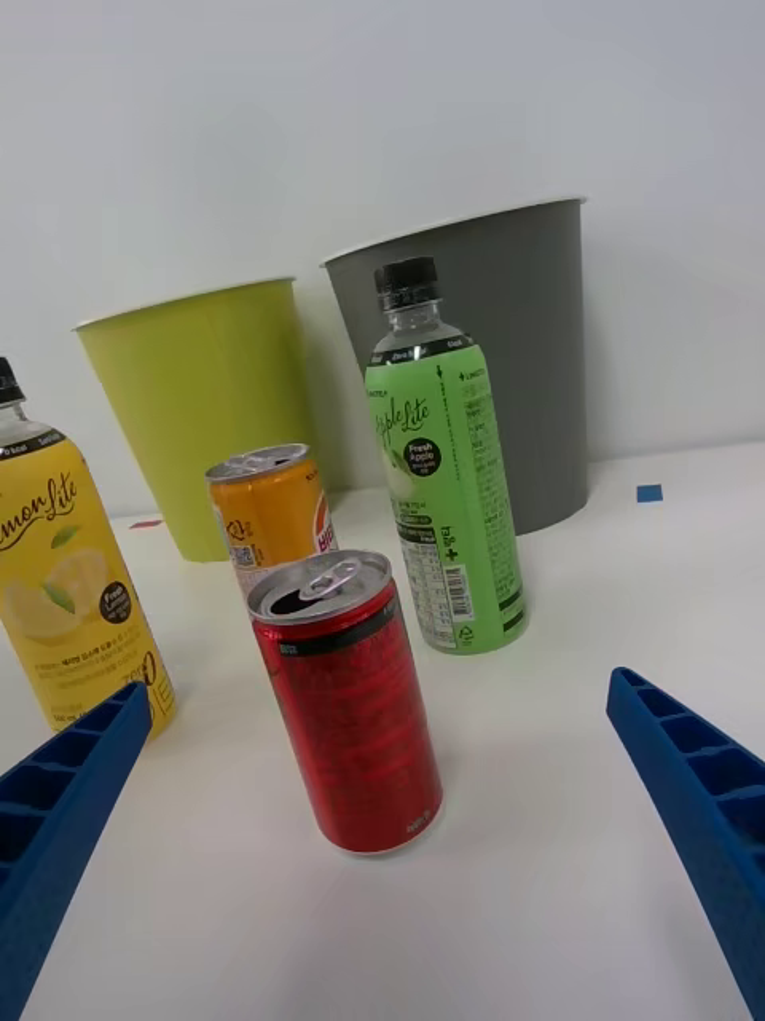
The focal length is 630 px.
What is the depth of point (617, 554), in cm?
41.9
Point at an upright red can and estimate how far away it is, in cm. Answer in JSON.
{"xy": [348, 701], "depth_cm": 20.8}
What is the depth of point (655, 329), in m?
0.56
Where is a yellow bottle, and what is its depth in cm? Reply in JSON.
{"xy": [66, 581], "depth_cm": 29.5}
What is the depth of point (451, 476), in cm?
31.0
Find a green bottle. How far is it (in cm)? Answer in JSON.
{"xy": [445, 487], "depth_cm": 31.2}
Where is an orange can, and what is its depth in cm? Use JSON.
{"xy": [276, 511], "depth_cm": 28.4}
